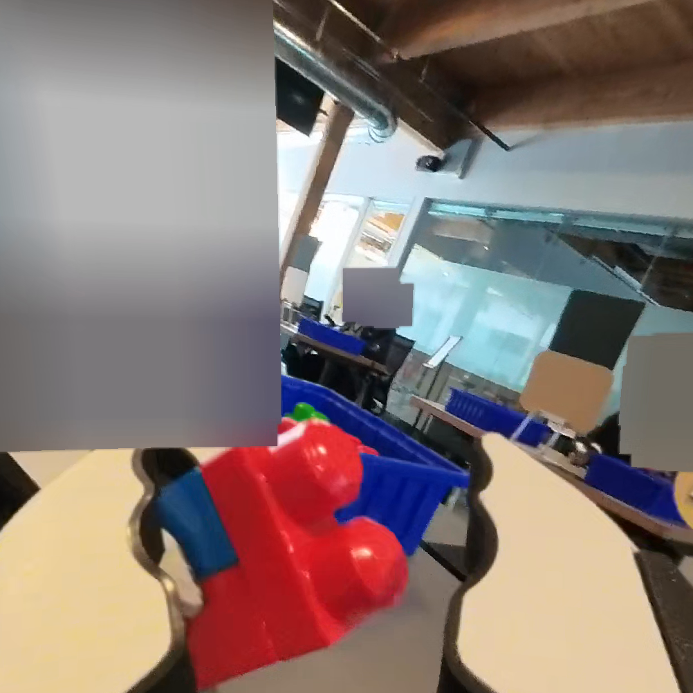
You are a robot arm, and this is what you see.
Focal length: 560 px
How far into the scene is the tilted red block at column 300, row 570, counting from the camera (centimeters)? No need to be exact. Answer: Approximately 15 centimeters
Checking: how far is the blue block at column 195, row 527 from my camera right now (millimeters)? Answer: Approximately 160 millimeters
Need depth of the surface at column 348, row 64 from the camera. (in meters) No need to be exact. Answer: Approximately 5.47 meters
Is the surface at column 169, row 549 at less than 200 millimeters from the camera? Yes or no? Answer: Yes
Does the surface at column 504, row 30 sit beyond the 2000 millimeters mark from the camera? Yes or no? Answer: Yes
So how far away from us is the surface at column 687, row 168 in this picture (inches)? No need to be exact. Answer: Approximately 170 inches
